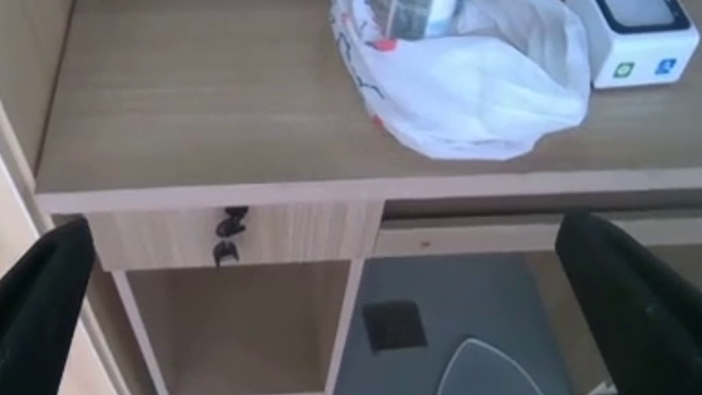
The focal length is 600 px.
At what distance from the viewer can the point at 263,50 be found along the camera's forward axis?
626 millimetres

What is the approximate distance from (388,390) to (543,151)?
2.166 ft

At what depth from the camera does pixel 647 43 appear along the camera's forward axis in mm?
618

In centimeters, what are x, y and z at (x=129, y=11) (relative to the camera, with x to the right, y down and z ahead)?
(-23.9, -19.9, 64.7)

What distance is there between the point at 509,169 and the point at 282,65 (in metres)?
0.240

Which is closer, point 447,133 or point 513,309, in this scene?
point 447,133

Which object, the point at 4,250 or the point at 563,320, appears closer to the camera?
the point at 4,250

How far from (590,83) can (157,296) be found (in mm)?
608

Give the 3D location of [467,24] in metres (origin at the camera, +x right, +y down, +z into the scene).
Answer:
(0.115, -0.173, 0.659)

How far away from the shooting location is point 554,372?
1159mm

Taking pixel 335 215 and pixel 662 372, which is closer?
pixel 662 372

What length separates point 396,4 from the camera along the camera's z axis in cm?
52.7

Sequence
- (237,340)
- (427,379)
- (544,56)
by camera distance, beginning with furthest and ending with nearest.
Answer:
(427,379) → (237,340) → (544,56)

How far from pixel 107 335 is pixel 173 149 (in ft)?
1.029

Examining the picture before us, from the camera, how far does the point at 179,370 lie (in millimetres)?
940

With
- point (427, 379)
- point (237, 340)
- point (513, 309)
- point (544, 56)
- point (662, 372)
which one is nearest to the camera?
point (662, 372)

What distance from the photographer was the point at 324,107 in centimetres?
58.2

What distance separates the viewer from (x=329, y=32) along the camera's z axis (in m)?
0.657

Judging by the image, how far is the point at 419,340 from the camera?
115.8 cm

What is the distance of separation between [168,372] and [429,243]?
48.4cm

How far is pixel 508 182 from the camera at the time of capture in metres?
0.557

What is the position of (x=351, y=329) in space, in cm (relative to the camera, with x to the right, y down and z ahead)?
(0.0, 25.8, 116.3)
